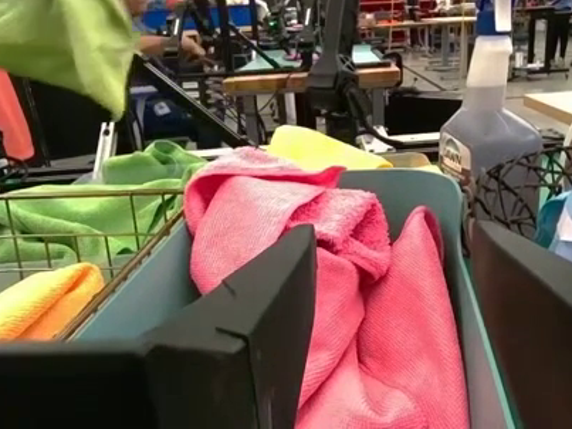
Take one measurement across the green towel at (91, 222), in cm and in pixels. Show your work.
True size ~ 6.7 cm
Edge pixels: (79, 184), (105, 264)
Size in the image = sqrt((105 - 79)**2 + (264 - 184)**2) = 84 px
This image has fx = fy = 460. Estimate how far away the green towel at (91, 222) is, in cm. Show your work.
Depth = focal length * true size / size in the image = 460 * 6.7 / 84 = 36.7 cm
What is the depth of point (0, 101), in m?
3.194
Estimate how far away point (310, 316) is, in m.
0.096
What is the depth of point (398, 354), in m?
0.287
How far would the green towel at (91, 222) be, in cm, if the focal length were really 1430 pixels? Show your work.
Depth = focal length * true size / size in the image = 1430 * 6.7 / 84 = 114.1 cm
